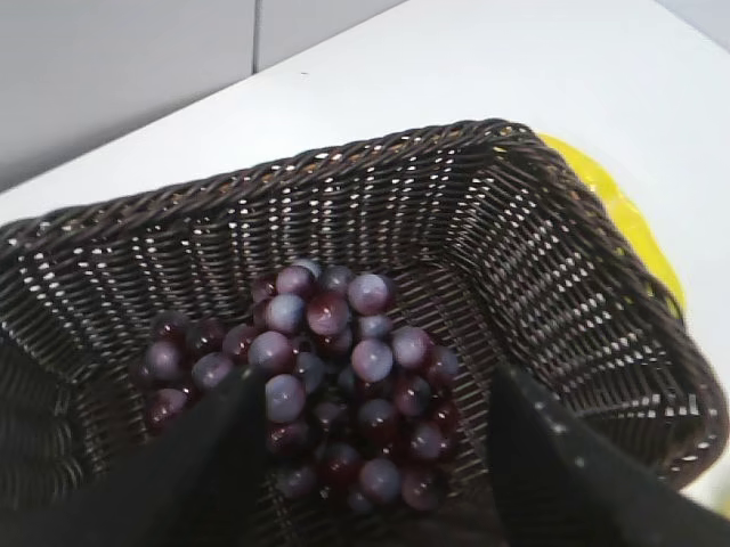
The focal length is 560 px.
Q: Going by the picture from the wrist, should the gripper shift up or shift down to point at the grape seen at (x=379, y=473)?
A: Head down to aim at the grape seen at (x=379, y=473).
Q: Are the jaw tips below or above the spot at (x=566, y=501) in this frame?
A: The jaw tips appear above the spot at (x=566, y=501) in the frame.
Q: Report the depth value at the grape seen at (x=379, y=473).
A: 11.6 inches.
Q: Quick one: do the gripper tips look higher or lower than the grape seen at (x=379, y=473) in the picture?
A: The gripper tips are higher in the picture.
